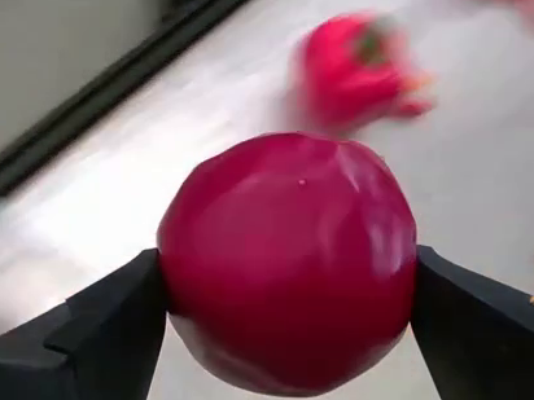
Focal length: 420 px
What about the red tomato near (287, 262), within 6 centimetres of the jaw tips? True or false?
True

